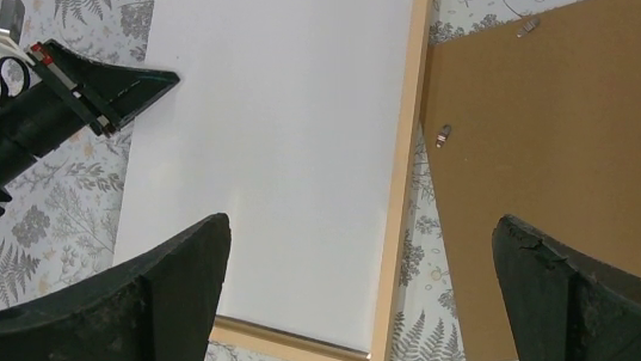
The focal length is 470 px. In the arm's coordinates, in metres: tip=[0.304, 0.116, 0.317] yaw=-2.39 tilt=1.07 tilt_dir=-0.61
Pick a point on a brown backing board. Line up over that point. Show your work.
Brown backing board: at (599, 123)
Where the gripper would land: (479, 232)
Offset right in the image ~ 0.108 m
Offset up in the image ~ 0.092 m
Image right, in the arm's axes = (cos(yaw), sin(yaw)) = (cos(-2.39), sin(-2.39)) = (-0.731, -0.683)
Image up, in the arm's axes = (-sin(yaw), cos(yaw)) = (0.683, -0.731)
Move = offset right * image right + offset up * image up = 0.108 * (-0.731, -0.683) + 0.092 * (0.683, -0.731) = (-0.016, -0.141) m
New position = tip + move = (0.304, 0.116) + (-0.016, -0.141) = (0.288, -0.025) m
Distance to move = sqrt((-0.016)**2 + (-0.141)**2) = 0.142 m
Already lined up (within 0.02 m)? 0.142 >= 0.02, so no
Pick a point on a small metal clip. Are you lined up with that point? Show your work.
Small metal clip: at (445, 132)
Where the gripper would land: (479, 232)
Offset right in the image ~ -0.027 m
Offset up in the image ~ 0.097 m
Image right, in the arm's axes = (cos(yaw), sin(yaw)) = (cos(-2.39), sin(-2.39)) = (-0.731, -0.683)
Image up, in the arm's axes = (-sin(yaw), cos(yaw)) = (0.683, -0.731)
Move = offset right * image right + offset up * image up = -0.027 * (-0.731, -0.683) + 0.097 * (0.683, -0.731) = (0.086, -0.052) m
New position = tip + move = (0.304, 0.116) + (0.086, -0.052) = (0.390, 0.064) m
Distance to move = sqrt(0.086**2 + (-0.052)**2) = 0.100 m
Lined up (within 0.02 m)? 0.100 >= 0.02, so no
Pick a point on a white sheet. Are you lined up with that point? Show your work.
White sheet: at (273, 135)
Where the gripper would land: (479, 232)
Offset right in the image ~ -0.219 m
Offset up in the image ~ 0.110 m
Image right, in the arm's axes = (cos(yaw), sin(yaw)) = (cos(-2.39), sin(-2.39)) = (-0.731, -0.683)
Image up, in the arm's axes = (-sin(yaw), cos(yaw)) = (0.683, -0.731)
Move = offset right * image right + offset up * image up = -0.219 * (-0.731, -0.683) + 0.110 * (0.683, -0.731) = (0.235, 0.069) m
New position = tip + move = (0.304, 0.116) + (0.235, 0.069) = (0.539, 0.185) m
Distance to move = sqrt(0.235**2 + 0.069**2) = 0.245 m
Lined up (within 0.02 m)? 0.245 >= 0.02, so no
